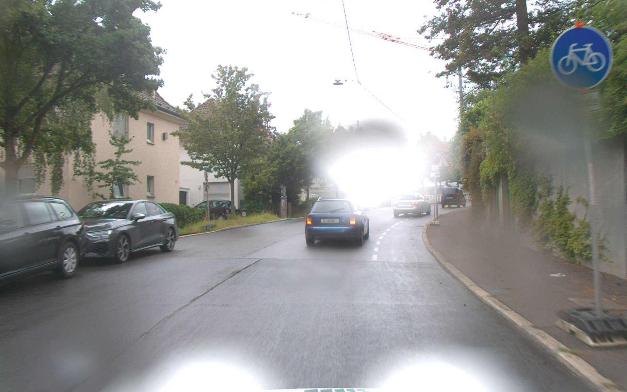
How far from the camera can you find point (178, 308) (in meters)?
7.01

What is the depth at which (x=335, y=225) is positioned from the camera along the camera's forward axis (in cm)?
1490

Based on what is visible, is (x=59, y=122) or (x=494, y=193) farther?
(x=494, y=193)

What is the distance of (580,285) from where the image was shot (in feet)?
26.1

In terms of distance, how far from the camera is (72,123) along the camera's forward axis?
17057 mm

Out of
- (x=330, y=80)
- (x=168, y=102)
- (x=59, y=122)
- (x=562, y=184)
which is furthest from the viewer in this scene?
(x=168, y=102)

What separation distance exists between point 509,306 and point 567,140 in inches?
198

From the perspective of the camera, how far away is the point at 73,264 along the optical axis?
982cm

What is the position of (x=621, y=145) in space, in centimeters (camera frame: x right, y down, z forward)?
(504, -75, 878)

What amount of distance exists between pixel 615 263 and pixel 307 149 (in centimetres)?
3083

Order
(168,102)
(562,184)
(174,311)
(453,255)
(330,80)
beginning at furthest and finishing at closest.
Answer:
(168,102) → (330,80) → (453,255) → (562,184) → (174,311)

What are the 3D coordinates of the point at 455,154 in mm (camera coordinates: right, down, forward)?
(7393, -1961, 28416)

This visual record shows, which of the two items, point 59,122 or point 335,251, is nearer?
point 335,251

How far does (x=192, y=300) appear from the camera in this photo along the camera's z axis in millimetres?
7575

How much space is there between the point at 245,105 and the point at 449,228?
12232 millimetres

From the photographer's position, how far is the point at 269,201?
42030 millimetres

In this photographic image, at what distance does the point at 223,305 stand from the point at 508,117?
28.5 feet

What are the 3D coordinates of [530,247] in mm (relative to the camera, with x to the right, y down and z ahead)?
(5337, 1309, 13301)

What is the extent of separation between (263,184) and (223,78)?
11170mm

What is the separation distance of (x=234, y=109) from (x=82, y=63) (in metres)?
15.5

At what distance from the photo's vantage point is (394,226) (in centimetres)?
2418

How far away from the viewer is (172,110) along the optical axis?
3242 cm

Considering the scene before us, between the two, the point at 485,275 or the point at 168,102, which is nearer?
the point at 485,275
